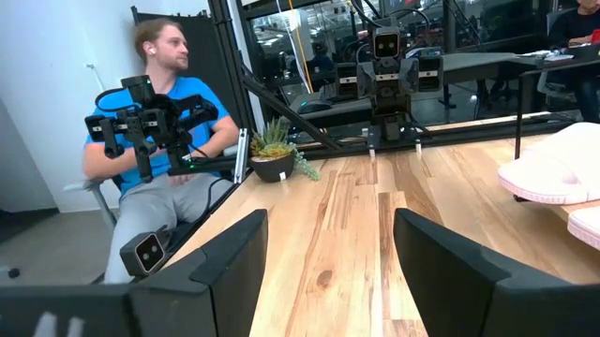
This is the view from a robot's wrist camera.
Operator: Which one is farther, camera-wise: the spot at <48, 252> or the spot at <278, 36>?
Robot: The spot at <278, 36>.
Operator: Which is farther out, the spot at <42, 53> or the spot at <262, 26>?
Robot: The spot at <262, 26>.
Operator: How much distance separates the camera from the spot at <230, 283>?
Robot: 0.2ft.
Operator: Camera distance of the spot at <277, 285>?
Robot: 1.2ft.
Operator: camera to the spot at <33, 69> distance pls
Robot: 8.8ft.
